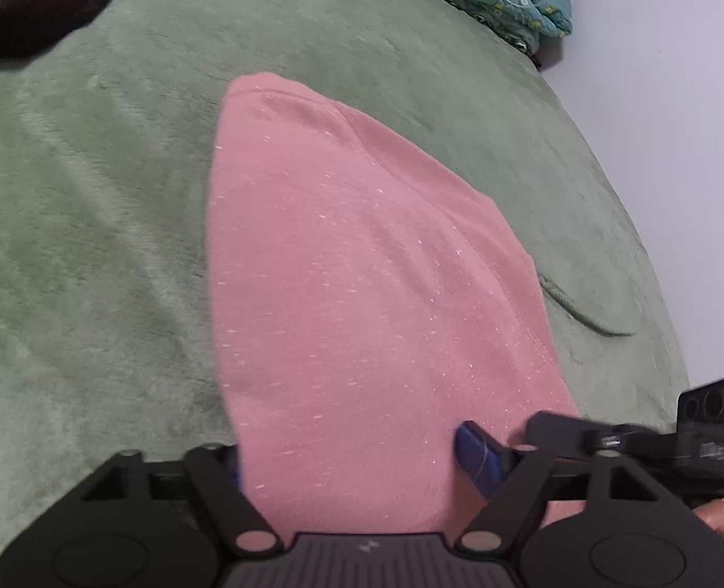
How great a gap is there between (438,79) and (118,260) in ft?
1.25

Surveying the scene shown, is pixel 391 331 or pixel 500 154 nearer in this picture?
pixel 391 331

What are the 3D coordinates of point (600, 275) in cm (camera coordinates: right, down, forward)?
(27.5, -2.8, 38.3)

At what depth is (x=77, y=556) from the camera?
42mm

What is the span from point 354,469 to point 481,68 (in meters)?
0.60

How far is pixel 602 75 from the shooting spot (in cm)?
96.8

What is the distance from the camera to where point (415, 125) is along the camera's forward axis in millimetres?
299

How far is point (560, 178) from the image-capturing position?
0.46 m

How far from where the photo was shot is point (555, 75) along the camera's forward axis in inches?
45.09

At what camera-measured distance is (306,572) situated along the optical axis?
0.05 metres

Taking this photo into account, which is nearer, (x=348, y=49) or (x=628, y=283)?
(x=348, y=49)

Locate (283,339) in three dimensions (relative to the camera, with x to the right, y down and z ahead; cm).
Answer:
(-2.8, 1.6, 13.3)

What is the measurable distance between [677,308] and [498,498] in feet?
3.25

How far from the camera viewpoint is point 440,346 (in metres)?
0.16

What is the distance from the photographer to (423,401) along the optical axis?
0.14m

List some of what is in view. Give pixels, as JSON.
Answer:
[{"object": "pink speckled knit garment", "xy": [362, 282]}]

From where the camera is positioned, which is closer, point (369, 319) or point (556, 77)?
point (369, 319)

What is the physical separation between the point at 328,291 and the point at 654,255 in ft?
3.34
